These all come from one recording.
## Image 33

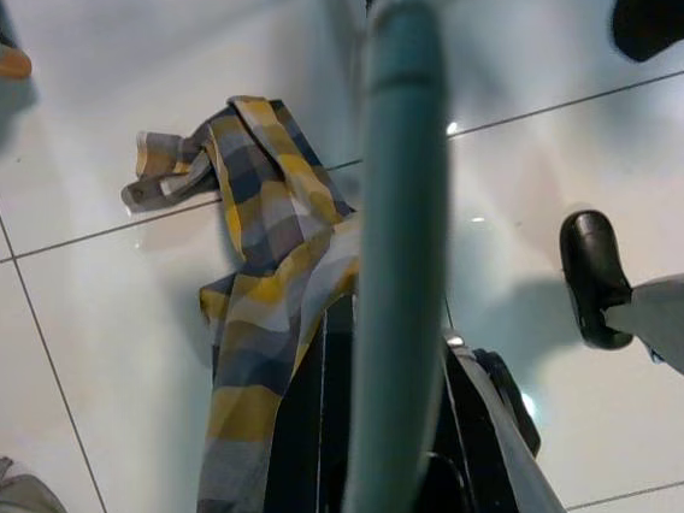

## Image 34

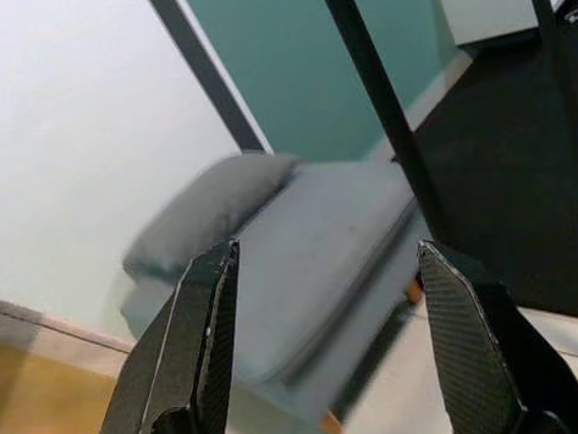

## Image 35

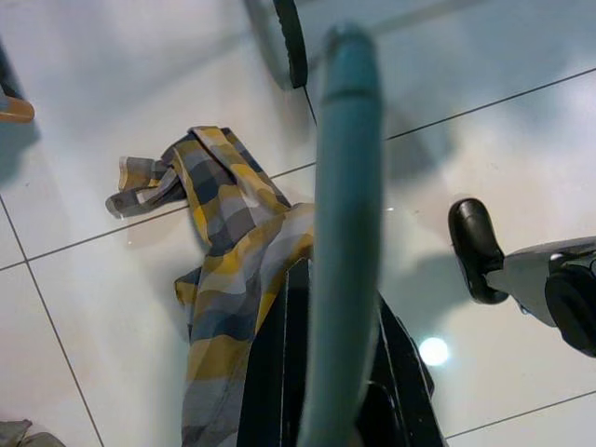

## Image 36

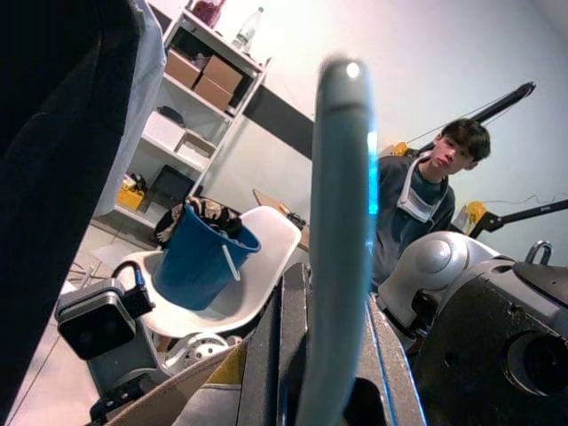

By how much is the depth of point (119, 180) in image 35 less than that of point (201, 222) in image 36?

36.2 centimetres

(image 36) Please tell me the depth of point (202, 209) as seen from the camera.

112.7 centimetres

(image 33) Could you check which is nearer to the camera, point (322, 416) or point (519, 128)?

point (322, 416)

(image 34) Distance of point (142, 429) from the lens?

6.7 centimetres

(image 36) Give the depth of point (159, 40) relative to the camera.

54.9 centimetres

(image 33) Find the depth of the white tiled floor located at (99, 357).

68.5 centimetres

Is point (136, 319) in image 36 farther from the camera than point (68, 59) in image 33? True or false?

false

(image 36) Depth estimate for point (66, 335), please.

25.9 centimetres

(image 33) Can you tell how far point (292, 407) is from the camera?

7.9 centimetres

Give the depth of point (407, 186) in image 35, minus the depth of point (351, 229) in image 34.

-27.7 centimetres

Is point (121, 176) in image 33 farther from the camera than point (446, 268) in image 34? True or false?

true

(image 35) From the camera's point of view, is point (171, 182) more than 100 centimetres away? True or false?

false

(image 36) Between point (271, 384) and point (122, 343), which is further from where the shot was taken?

point (122, 343)

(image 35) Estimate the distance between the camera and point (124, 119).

64.8 centimetres

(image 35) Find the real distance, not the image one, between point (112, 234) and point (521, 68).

77.0 centimetres

